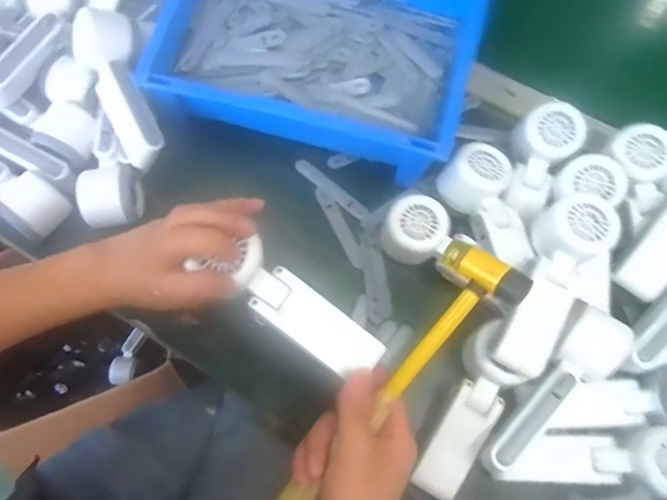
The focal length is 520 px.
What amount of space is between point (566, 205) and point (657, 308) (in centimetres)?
11.9

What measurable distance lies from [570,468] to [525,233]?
0.679ft

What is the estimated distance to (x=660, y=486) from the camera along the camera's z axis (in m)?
0.44

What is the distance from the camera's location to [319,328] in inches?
15.37

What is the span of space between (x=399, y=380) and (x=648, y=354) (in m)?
0.22

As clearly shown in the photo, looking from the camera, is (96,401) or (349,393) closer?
(349,393)

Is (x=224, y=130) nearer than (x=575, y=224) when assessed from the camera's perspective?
No

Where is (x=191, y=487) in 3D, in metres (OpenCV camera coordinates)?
(-0.158, 0.266, 0.555)

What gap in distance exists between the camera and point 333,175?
556 mm

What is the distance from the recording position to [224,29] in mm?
542

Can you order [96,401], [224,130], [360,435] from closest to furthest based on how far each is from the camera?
[360,435]
[224,130]
[96,401]

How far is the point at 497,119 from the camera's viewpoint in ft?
1.99

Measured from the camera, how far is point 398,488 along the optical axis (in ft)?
1.21

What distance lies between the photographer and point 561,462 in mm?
460

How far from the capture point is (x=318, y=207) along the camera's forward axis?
21.27 inches

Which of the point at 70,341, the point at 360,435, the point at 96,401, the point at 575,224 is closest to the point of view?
the point at 360,435

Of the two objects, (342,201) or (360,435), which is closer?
(360,435)

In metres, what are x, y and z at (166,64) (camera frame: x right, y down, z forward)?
(-0.167, -0.184, 0.508)

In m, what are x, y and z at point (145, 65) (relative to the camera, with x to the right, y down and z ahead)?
(-0.179, -0.176, 0.485)

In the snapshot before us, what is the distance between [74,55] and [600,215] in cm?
51.2

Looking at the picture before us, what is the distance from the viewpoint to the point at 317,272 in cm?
51.6

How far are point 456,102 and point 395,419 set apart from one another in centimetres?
30.1

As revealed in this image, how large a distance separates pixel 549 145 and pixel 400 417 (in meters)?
0.31
